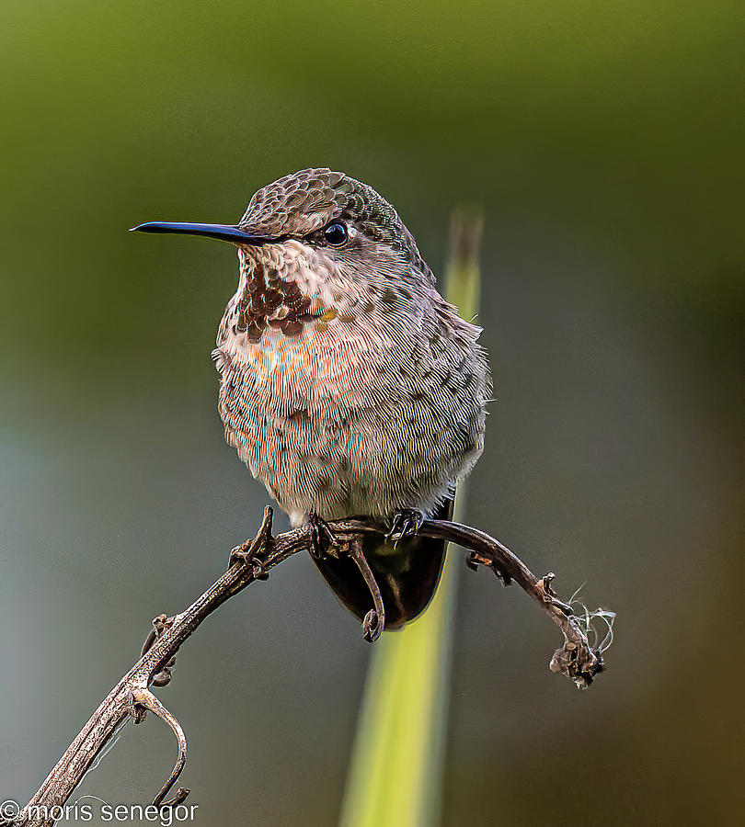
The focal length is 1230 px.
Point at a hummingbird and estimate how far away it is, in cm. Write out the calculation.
Position in the image: (347, 381)
Opposite edges: (292, 175), (409, 617)
Apparent size = √((409 - 292)² + (617 - 175)²) = 457 px
True size ≈ 5.9 cm
Depth = focal length · true size / apparent size = 1230 · 5.9 / 457 = 15.9 cm
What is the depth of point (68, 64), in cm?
18.2
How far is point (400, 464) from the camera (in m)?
0.159
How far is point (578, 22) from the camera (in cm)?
17.7
